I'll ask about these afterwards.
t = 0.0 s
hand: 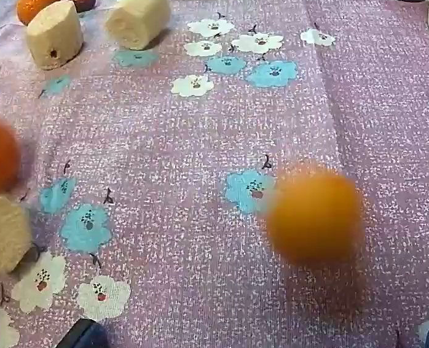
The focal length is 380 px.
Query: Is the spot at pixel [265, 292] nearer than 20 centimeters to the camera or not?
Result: yep
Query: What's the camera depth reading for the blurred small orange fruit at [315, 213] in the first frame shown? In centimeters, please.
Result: 10.3 centimeters
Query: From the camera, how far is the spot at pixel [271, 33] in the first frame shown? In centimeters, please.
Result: 21.2 centimeters
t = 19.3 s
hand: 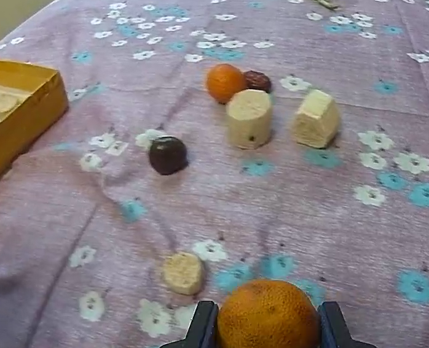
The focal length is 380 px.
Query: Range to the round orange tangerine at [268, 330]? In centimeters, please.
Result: 9.7 centimeters
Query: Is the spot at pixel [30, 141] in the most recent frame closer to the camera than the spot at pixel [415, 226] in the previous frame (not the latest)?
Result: nope
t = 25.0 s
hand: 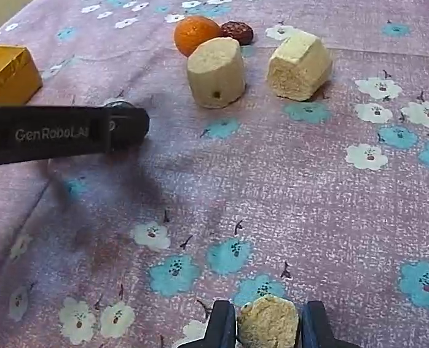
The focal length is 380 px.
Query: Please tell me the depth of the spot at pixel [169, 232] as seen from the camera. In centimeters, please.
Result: 17.2 centimeters
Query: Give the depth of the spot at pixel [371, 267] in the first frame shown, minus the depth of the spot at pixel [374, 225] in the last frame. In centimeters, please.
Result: -3.2 centimeters
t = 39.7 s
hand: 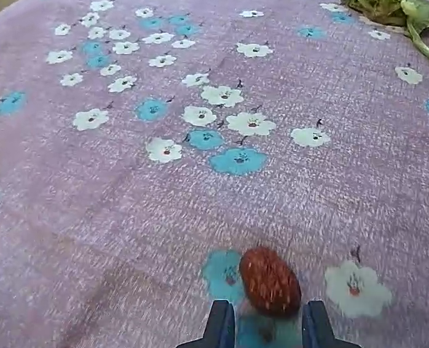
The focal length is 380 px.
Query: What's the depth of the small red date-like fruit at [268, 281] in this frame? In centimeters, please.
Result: 12.8 centimeters
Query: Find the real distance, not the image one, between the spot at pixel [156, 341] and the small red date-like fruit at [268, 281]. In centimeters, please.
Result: 4.8 centimeters
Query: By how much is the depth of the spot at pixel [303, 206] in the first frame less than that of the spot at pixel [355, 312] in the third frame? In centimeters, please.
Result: 2.1 centimeters
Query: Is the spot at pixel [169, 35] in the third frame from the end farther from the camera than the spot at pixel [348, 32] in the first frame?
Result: yep
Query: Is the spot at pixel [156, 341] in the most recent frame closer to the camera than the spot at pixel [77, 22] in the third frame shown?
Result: yep
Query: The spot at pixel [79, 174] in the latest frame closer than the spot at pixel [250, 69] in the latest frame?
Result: yep
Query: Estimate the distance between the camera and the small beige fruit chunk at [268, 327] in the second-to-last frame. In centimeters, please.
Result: 11.2 centimeters
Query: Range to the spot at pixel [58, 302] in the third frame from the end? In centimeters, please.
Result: 20.5 centimeters
